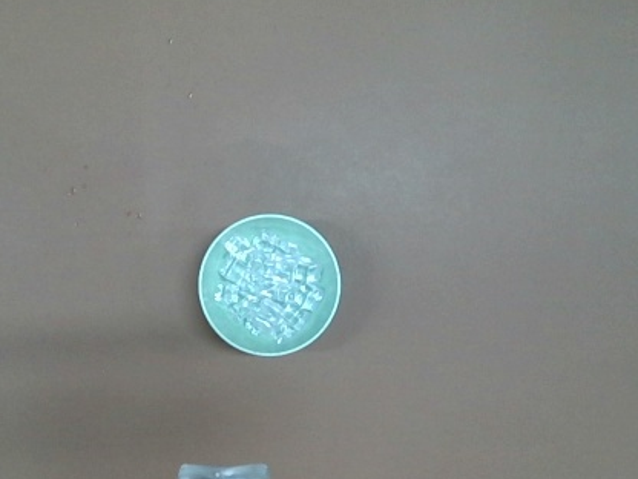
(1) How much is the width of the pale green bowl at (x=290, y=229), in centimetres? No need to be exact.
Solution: About 14 cm.
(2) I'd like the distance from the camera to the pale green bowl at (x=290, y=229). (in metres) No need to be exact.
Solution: About 0.57 m.
